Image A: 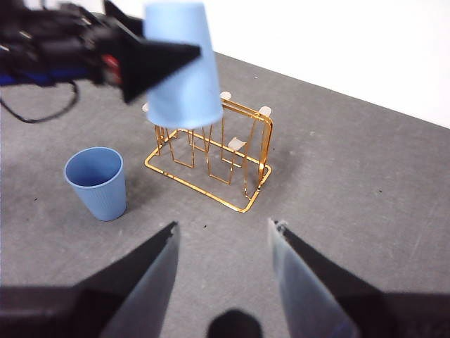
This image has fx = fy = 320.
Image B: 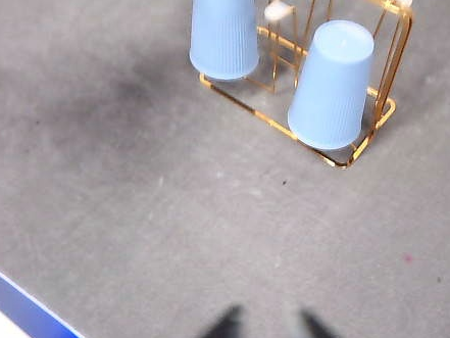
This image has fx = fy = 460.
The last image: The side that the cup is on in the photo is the right.
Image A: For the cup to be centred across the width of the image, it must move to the right.
